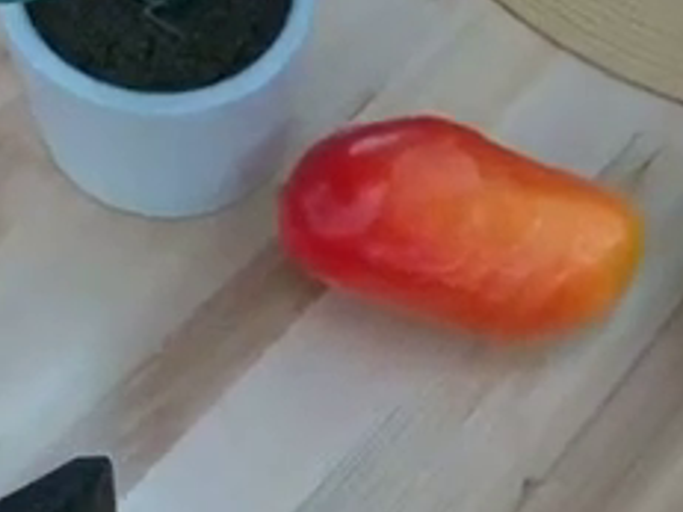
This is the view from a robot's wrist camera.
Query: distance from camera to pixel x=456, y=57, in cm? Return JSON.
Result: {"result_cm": 38.3}
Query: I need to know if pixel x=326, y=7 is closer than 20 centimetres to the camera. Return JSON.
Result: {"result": false}
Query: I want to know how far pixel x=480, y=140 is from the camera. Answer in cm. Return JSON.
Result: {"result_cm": 30.5}
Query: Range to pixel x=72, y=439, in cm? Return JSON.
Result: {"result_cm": 30.8}
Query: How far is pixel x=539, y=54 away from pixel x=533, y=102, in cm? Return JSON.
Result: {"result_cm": 2.2}
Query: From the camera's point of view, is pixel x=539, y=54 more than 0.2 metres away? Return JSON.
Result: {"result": true}
